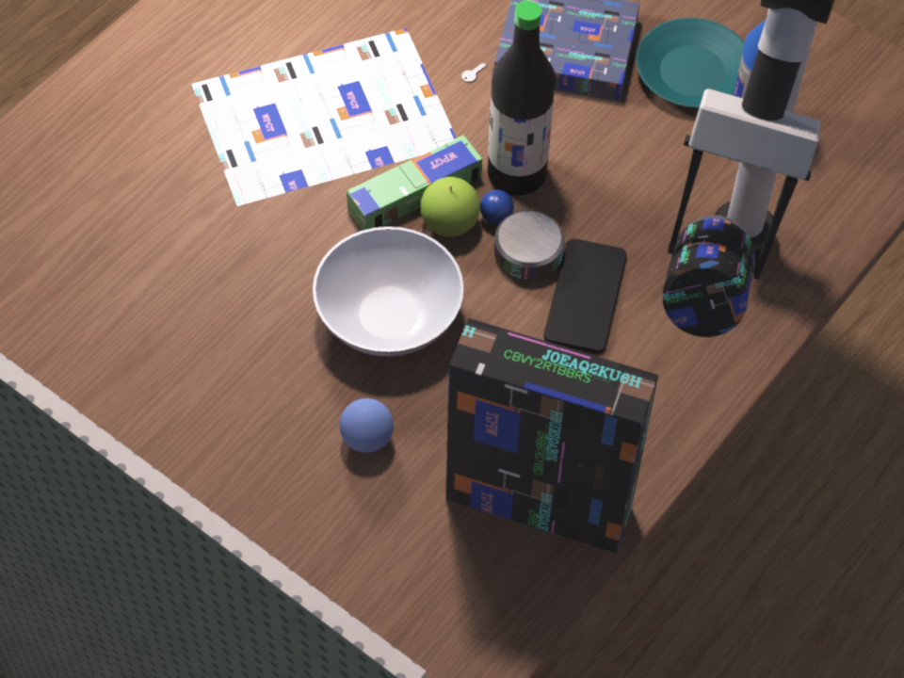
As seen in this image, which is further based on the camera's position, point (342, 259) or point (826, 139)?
point (826, 139)

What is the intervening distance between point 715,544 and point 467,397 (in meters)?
1.129

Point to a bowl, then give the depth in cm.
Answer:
(388, 290), 233.2 cm

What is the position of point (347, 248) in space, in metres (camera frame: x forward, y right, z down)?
(2.312, -0.127, -0.110)

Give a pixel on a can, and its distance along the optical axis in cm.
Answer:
[528,245], 233.3 cm

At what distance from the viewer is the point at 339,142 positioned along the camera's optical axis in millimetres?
2459

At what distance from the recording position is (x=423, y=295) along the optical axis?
7.631 ft

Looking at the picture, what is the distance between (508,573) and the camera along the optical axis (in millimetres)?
2133

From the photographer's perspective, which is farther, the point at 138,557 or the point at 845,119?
the point at 845,119

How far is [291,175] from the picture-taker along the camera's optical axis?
2.429 m

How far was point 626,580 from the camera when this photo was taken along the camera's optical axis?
296.7 cm

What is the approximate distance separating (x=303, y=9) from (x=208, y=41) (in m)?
0.137

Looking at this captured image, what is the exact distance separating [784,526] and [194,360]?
3.769 feet

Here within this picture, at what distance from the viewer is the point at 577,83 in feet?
8.166

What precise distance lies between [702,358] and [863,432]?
914mm

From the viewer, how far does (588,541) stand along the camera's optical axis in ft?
7.051

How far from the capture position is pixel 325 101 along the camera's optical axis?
2.495m

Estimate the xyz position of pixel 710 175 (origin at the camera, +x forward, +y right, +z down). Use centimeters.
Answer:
(243.9, 33.0, -20.8)

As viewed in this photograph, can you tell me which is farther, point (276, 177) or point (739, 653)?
point (739, 653)
